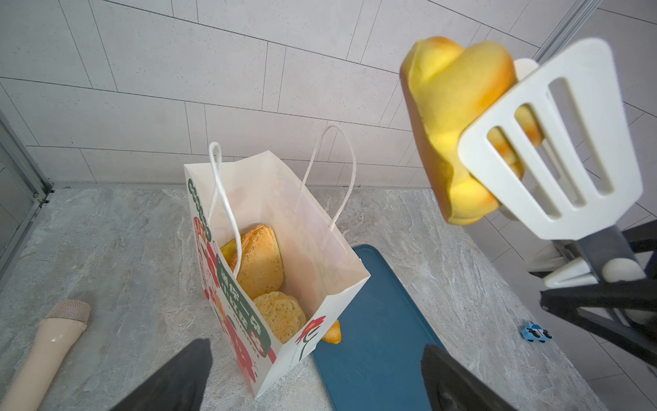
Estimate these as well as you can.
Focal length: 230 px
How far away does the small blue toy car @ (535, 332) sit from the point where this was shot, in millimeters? 563 millimeters
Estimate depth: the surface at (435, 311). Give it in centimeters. 54.8 centimeters
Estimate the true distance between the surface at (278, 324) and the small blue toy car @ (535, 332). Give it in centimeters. 65.8 centimeters
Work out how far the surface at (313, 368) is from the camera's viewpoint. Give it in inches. 15.9 inches
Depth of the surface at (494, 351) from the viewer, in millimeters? 523 millimeters
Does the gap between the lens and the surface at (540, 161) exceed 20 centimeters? nope
